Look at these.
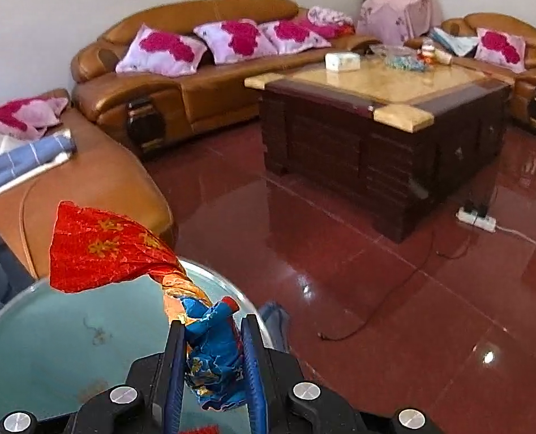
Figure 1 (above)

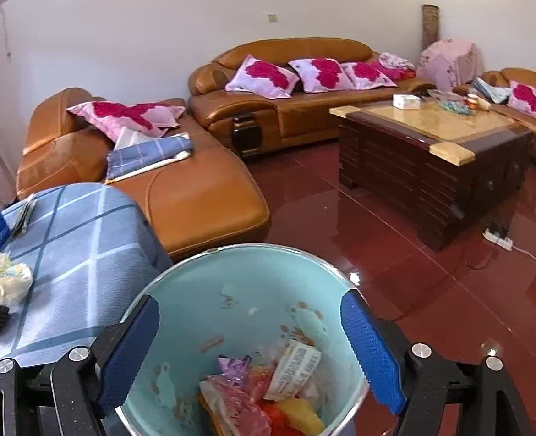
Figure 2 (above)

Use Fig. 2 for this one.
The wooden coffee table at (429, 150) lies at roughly 0.913 m from the camera.
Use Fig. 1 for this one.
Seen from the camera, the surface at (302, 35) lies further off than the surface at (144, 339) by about 2.068 m.
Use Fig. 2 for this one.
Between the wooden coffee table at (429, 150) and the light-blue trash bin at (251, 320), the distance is 0.928 m.
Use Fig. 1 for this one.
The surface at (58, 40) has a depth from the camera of 1.947 m.
